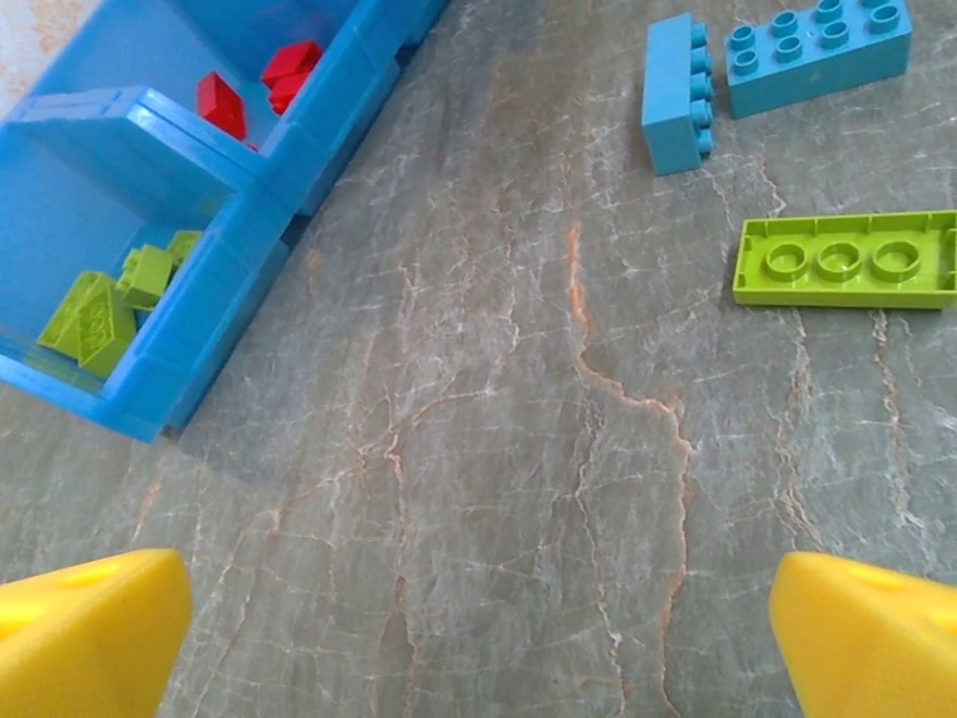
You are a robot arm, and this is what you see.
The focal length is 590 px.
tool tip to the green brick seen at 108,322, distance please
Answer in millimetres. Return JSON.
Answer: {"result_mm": 394}
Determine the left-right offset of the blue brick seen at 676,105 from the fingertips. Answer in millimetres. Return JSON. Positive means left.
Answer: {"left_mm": -79}
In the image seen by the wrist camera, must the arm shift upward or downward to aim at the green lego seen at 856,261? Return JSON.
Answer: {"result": "up"}
